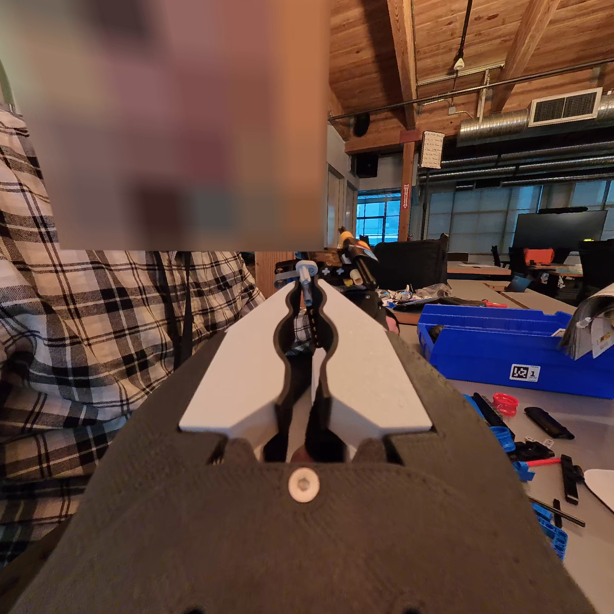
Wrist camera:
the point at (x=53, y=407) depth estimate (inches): 10
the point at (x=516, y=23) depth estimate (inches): 115
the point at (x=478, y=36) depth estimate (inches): 123
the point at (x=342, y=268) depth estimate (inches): 7
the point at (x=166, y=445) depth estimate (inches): 2
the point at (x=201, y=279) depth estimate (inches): 17
